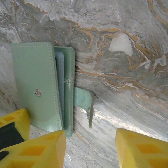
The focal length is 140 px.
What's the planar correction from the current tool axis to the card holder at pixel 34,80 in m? 0.061 to the left, then 0.011 up
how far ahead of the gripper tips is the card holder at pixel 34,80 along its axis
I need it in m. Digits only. 0.068
